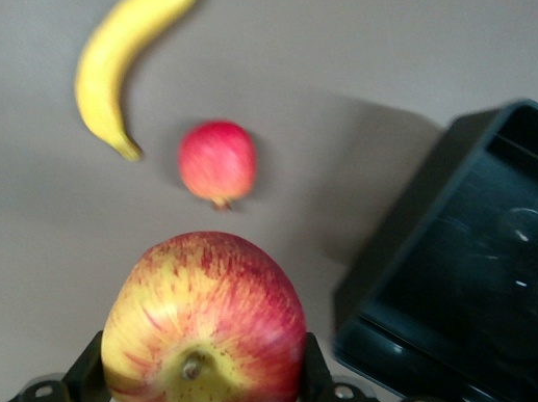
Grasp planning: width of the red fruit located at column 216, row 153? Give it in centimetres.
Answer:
7.4 cm
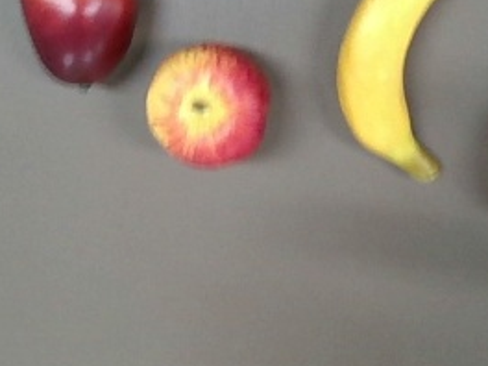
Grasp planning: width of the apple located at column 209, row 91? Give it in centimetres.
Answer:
6.8 cm
